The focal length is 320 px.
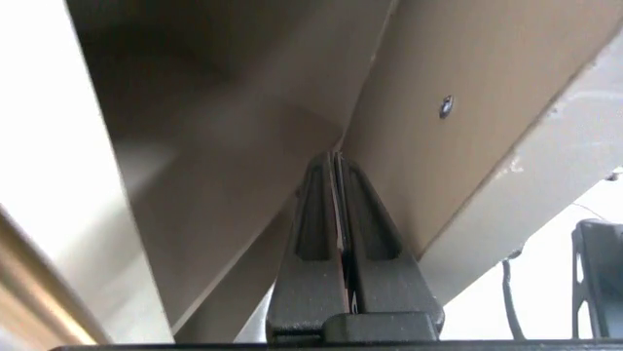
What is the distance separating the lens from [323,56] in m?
0.420

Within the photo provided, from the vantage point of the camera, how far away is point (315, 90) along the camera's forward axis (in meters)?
0.435
